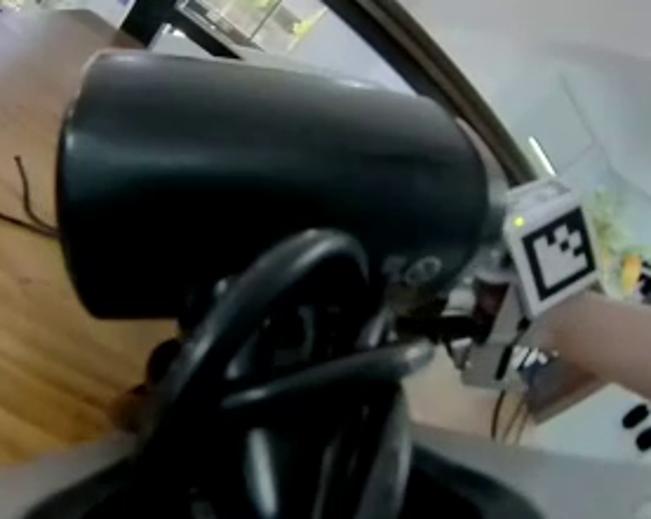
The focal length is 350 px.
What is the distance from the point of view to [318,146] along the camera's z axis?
91 millimetres

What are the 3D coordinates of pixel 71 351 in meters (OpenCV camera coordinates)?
(-0.119, 0.046, 0.139)

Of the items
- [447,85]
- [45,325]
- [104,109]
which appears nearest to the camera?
[104,109]

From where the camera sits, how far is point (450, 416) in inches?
15.88

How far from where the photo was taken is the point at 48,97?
0.221 meters

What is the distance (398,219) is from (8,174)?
220mm

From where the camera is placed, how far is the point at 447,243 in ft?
0.354

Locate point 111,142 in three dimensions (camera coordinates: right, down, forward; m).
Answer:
(-0.049, -0.028, 0.071)

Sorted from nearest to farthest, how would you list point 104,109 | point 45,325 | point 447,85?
point 104,109 < point 45,325 < point 447,85

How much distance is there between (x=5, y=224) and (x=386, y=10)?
583 millimetres

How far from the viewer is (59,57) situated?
10.39 inches

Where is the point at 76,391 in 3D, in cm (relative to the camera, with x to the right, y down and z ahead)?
(-11.0, 6.2, 13.1)

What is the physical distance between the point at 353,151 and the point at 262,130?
0.025 meters

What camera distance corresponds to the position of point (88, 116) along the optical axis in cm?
6.9

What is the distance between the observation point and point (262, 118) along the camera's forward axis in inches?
3.39

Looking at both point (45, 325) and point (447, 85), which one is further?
point (447, 85)

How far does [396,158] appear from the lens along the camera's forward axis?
0.099 m

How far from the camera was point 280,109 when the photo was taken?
0.292ft

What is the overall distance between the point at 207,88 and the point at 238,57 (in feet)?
1.711

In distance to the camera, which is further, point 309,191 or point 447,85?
point 447,85

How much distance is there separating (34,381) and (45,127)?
19.4cm
